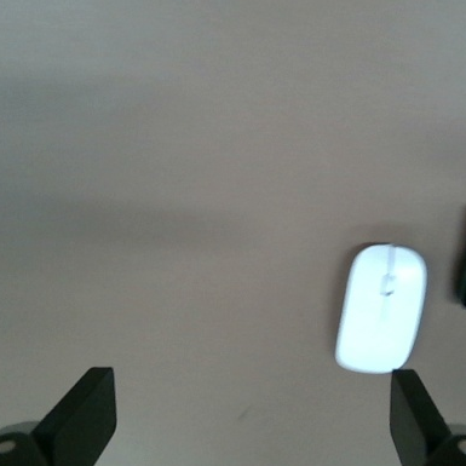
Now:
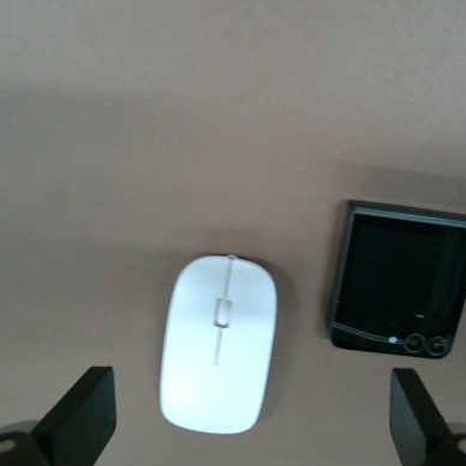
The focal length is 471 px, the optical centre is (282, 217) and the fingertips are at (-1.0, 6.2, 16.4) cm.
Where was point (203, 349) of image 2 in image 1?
[373, 311]
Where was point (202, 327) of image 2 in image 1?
[372, 295]
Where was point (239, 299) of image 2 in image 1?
[398, 275]
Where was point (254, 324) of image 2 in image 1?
[409, 293]
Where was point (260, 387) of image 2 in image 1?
[411, 338]
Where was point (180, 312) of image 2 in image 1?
[357, 285]
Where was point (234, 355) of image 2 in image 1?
[394, 314]
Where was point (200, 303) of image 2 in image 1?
[371, 278]
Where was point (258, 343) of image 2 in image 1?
[411, 306]
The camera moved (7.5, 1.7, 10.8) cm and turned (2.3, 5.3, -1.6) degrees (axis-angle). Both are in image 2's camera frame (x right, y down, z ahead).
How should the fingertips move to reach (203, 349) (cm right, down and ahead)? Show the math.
Match in image 1: (373, 311)
Lens distortion: small
Corrected for the turn = (373, 311) rotated by (-2.3, -5.3, 1.6) degrees = (326, 331)
Shift in x = 326 - 203 = 123 px
Pixels from centre = 326 - 282 = 44 px
Depth = (focal length × move right - pixels from centre × move ahead) / shift = (471 × 7.5 - 44 × 10.8) / 123 = (3532.5 - 475.2) / 123 = 3057.3 / 123 = 24.9 cm
Right of the camera = (x - centre x) × depth / focal length = (203 - 282) × 24.9 / 471 = -4.2 cm
Down from the camera = (y - centre y) × depth / focal length = (349 - 217) × 24.9 / 471 = 7.0 cm
Offset = (right, down, depth) - fingertips = (-4.2, 7.0, 24.9) - (-1.0, 6.2, 16.4) = (-3.2, 0.8, 8.5) cm
Is that point where the fingertips would close? no
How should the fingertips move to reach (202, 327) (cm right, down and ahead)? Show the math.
Match in image 1: (372, 295)
Lens distortion: small
Corrected for the turn = (372, 295) rotated by (-2.3, -5.3, 1.6) degrees = (326, 315)
Shift in x = 326 - 202 = 124 px
Pixels from centre = 326 - 282 = 44 px
Depth = (focal length × move right - pixels from centre × move ahead) / shift = (471 × 7.5 - 44 × 10.8) / 124 = (3532.5 - 475.2) / 124 = 3057.3 / 124 = 24.7 cm
Right of the camera = (x - centre x) × depth / focal length = (202 - 282) × 24.7 / 471 = -4.2 cm
Down from the camera = (y - centre y) × depth / focal length = (327 - 217) × 24.7 / 471 = 5.8 cm
Offset = (right, down, depth) - fingertips = (-4.2, 5.8, 24.7) - (-1.0, 6.2, 16.4) = (-3.2, -0.4, 8.3) cm
Is that point where the fingertips would close? no
